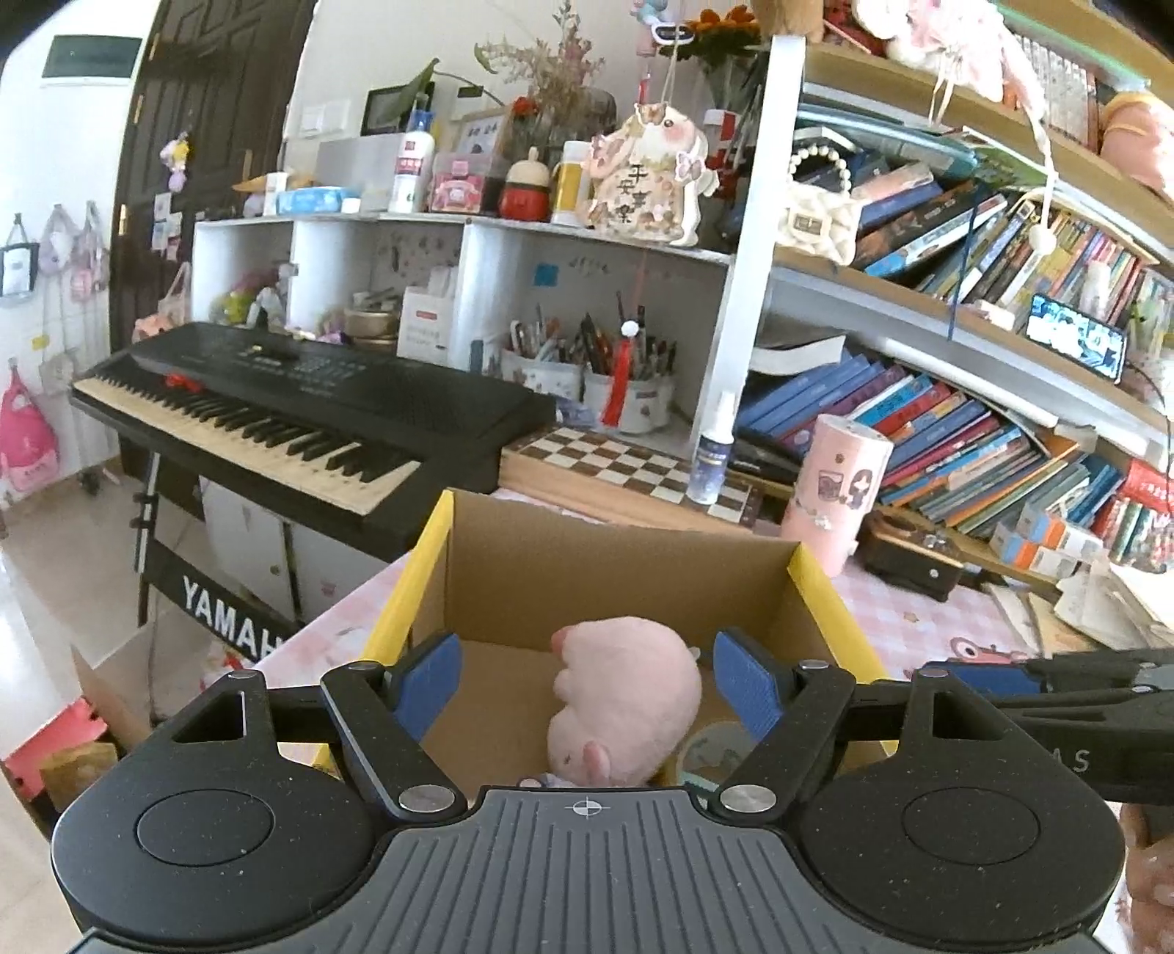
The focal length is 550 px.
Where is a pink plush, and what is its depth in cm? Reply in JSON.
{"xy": [629, 684], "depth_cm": 26.7}
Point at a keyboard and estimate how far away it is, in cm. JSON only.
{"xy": [348, 442], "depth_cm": 60.8}
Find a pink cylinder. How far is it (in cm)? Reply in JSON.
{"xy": [837, 485], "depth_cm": 50.8}
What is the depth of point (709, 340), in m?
0.860
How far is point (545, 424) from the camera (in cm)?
71.7
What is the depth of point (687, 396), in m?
0.896
